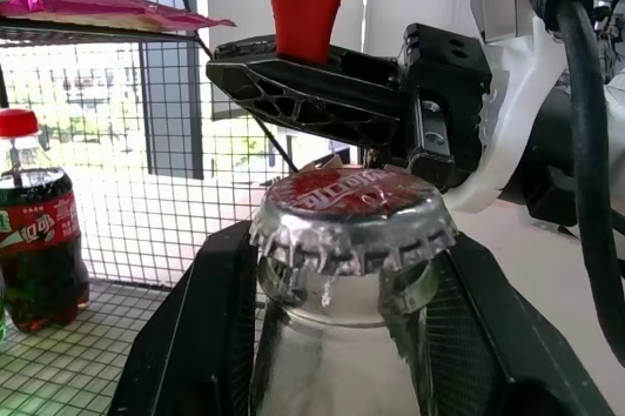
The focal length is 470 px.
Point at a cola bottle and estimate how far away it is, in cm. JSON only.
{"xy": [28, 239], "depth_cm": 30.9}
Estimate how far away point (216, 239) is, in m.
0.088
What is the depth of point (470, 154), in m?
0.146
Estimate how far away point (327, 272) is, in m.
0.070
